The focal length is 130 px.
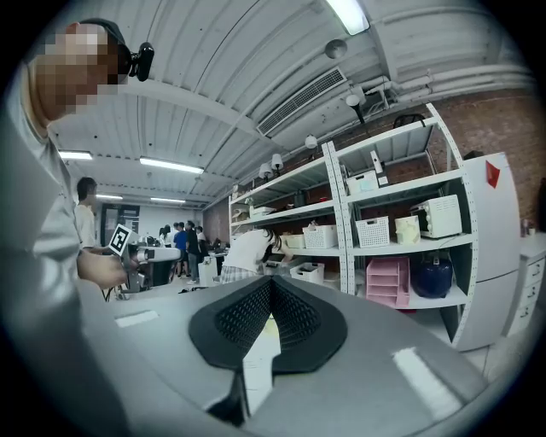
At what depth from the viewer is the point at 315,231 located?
116.7 cm

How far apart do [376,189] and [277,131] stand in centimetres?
151.1

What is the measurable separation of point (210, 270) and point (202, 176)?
8.088 feet

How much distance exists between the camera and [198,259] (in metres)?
3.236

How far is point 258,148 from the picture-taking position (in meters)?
2.442

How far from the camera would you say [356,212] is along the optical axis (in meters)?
1.378

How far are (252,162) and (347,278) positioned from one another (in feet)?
9.611

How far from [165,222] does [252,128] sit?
19.182 ft

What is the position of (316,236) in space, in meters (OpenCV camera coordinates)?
(0.394, 0.202, 1.154)

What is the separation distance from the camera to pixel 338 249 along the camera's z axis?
99.7 cm

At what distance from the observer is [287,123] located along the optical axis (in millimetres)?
1517

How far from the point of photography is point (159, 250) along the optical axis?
0.705 ft

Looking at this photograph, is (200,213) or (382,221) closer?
(382,221)

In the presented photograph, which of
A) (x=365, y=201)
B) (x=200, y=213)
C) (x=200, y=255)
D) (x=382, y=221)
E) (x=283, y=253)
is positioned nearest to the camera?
(x=382, y=221)

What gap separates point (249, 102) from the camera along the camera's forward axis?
1.388 metres

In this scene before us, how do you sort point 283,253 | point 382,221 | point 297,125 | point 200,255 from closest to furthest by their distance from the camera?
point 382,221, point 283,253, point 297,125, point 200,255

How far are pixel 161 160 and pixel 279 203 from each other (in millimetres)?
2299

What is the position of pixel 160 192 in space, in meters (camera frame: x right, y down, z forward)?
(-4.147, -0.827, 3.774)

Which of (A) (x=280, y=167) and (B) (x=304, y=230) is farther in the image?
(A) (x=280, y=167)

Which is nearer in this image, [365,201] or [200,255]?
[365,201]

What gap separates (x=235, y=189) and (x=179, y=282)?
9.857 feet

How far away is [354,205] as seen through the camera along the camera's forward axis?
4.487 feet

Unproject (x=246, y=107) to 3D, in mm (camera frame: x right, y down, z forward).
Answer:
(-379, -1488, 1451)
